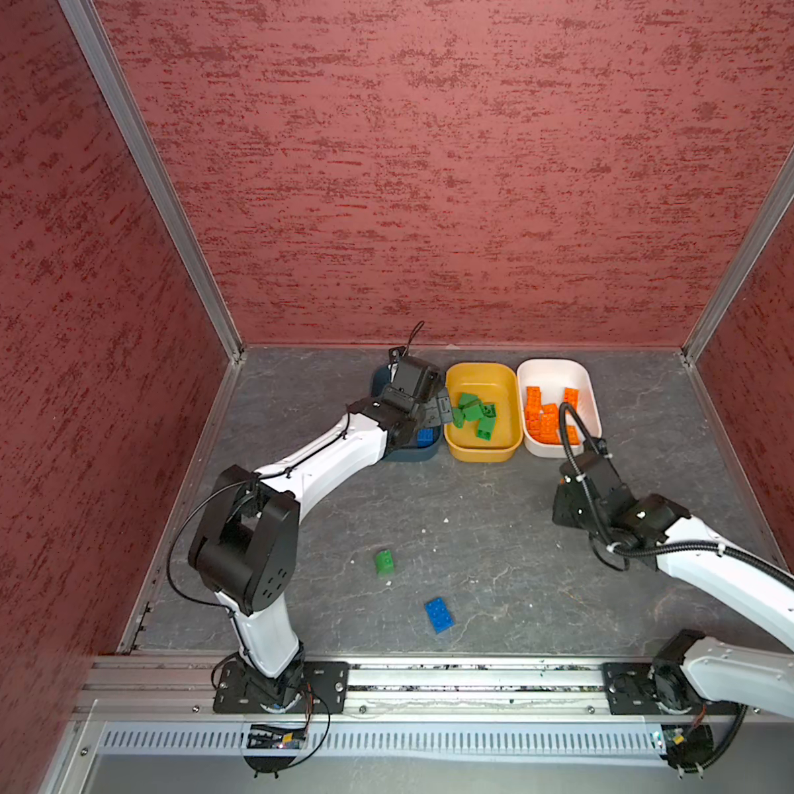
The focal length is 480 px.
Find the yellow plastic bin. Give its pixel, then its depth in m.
(495, 384), 1.139 m
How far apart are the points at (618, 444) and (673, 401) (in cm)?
19.8
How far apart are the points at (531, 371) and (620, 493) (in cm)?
51.2
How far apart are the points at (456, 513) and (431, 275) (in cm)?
52.8
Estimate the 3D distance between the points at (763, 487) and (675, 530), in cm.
60.2
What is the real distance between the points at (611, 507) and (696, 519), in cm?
10.1
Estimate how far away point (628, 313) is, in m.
1.184
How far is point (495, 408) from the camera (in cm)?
110.7
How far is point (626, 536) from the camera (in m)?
0.588
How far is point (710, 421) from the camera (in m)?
1.139
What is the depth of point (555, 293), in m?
1.131
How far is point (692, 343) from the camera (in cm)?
122.7
